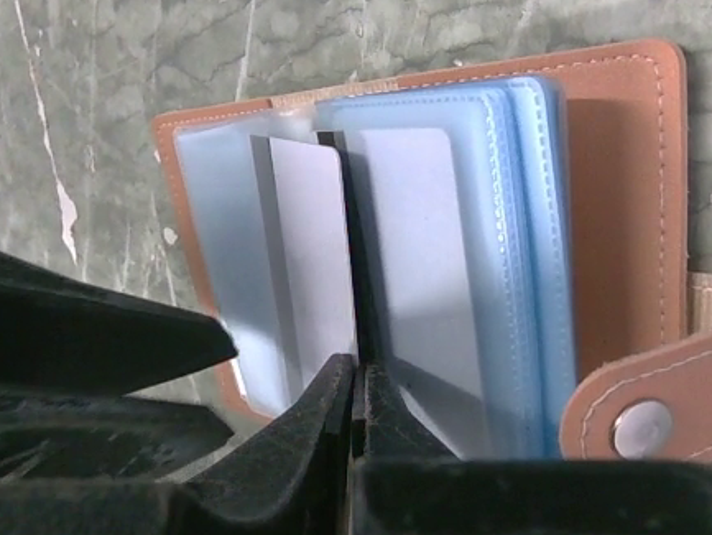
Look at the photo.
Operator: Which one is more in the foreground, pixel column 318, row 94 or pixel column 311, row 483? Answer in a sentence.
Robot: Pixel column 311, row 483 is nearer the lens.
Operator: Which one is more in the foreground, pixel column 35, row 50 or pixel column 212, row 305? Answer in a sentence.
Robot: Pixel column 212, row 305 is nearer the lens.
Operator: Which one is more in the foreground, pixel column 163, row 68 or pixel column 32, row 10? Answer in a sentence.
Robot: Pixel column 163, row 68 is nearer the lens.
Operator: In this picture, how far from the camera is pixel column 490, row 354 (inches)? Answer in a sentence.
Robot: I'd estimate 4.6 inches.
